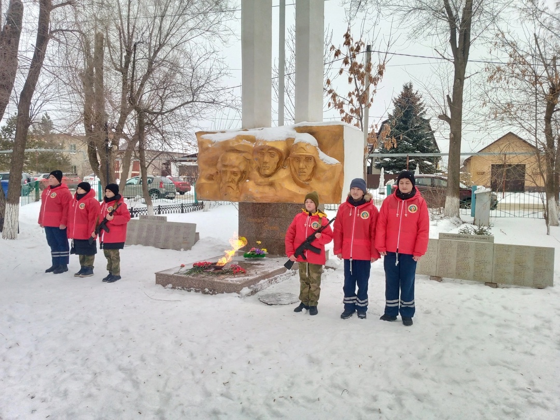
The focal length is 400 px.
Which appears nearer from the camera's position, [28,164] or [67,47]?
[67,47]

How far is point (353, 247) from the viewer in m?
4.82

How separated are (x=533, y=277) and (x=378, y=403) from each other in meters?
4.43

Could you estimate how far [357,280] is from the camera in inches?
192

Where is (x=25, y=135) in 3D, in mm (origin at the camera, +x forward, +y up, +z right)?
(10188, 1882, -6433)

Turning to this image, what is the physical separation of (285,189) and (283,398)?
4.36 m

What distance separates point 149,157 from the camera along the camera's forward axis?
45.5ft

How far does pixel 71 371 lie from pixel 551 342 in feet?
15.3

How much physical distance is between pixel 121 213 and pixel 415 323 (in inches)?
195

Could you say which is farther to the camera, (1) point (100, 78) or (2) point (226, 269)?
(1) point (100, 78)

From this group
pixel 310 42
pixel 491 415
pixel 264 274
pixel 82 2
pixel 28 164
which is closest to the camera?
pixel 491 415

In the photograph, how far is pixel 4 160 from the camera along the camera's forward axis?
98.1 ft

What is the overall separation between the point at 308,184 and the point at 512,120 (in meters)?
7.25

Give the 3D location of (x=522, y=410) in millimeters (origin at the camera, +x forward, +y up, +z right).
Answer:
(2936, -1461, 1771)

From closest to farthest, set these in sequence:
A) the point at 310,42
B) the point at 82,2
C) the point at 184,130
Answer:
the point at 310,42 < the point at 82,2 < the point at 184,130

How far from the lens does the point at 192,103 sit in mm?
11969

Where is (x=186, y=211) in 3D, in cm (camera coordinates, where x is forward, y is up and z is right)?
(1750, -8, -404)

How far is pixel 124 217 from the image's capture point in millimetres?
6887

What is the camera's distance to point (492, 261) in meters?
6.45

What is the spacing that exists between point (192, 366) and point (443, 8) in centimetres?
1362

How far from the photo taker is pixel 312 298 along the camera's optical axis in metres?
5.02

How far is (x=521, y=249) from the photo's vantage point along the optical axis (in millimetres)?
6320

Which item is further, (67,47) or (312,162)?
(67,47)
